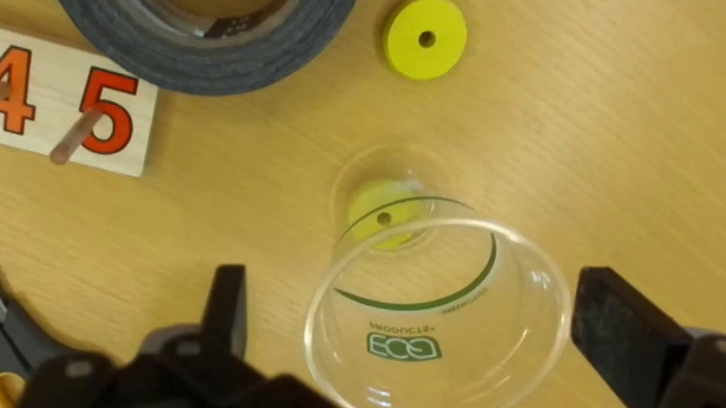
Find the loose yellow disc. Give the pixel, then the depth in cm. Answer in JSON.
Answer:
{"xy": [427, 55], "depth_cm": 27.8}

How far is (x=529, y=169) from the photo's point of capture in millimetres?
321

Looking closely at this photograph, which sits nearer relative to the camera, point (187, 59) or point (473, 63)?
point (187, 59)

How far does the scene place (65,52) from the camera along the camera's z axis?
25.7cm

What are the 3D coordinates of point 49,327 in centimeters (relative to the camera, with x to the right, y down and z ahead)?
(-17.8, 7.1, 33.3)

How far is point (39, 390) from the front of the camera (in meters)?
0.096

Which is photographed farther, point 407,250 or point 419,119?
point 407,250

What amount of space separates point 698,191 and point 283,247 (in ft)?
0.707

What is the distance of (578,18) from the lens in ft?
0.951

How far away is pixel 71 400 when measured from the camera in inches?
3.70

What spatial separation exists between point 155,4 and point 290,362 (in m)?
0.216

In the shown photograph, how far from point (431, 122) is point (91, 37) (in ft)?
0.523

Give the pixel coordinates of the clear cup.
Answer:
(403, 347)

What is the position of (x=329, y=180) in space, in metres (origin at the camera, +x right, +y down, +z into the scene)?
(-0.017, -0.012, 0.311)

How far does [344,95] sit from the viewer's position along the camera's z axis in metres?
0.292

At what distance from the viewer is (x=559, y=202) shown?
1.088 feet

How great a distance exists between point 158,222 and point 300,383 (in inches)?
9.31

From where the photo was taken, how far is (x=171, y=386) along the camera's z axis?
0.349 feet
